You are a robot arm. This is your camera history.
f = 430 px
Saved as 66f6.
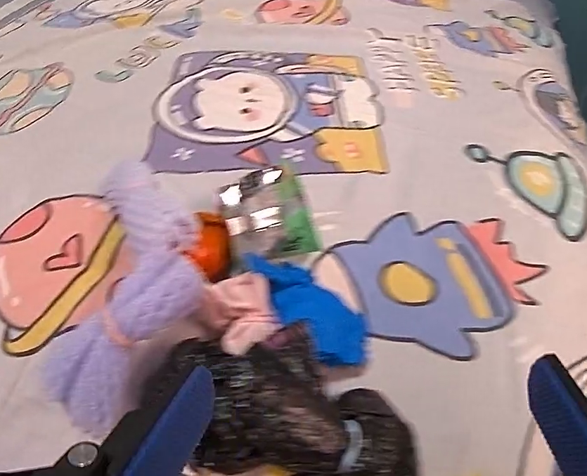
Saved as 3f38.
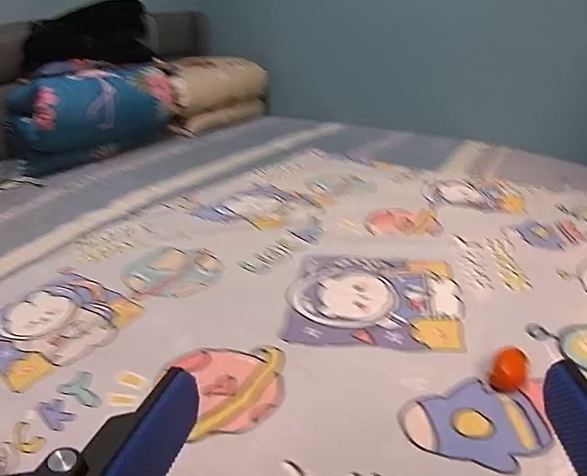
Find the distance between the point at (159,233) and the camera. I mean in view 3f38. Approximately 35.4 inches.
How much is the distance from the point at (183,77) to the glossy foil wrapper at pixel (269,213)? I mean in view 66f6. I'd say 12.1 inches.
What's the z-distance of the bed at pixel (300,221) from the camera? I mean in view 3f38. 36.3 inches.
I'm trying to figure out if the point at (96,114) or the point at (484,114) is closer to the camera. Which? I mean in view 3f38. Closer: the point at (96,114)
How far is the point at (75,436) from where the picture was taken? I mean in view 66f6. It's roughly 9.3 inches from the lens.
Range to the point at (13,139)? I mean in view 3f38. Roughly 59.0 inches from the viewpoint.
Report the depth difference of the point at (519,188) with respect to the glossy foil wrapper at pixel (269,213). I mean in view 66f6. 4.5 inches more distance.
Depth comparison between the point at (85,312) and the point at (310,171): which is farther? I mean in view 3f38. The point at (310,171), by depth.
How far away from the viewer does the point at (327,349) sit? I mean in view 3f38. 21.5 inches or so.
